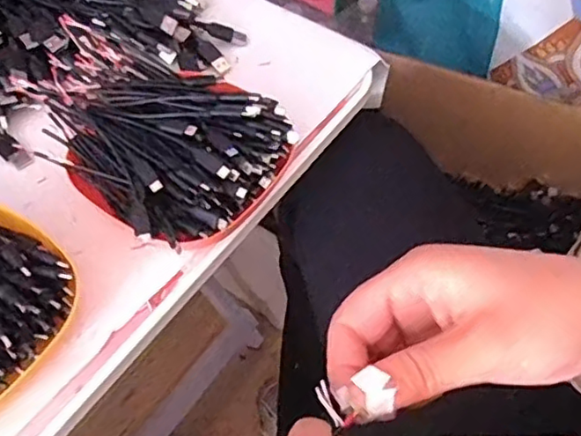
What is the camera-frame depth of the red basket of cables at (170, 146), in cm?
42.9
